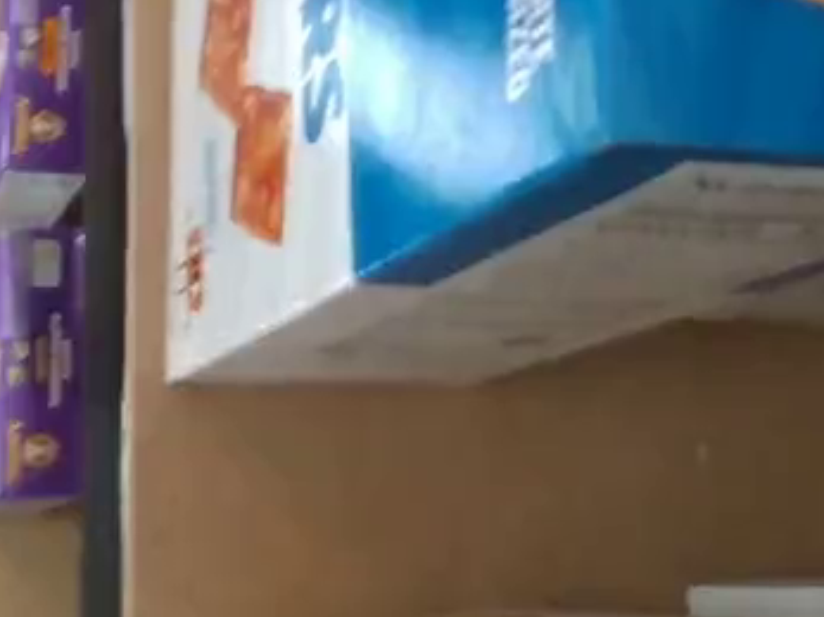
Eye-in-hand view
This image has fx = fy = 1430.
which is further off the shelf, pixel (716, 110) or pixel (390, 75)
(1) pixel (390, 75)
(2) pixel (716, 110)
2
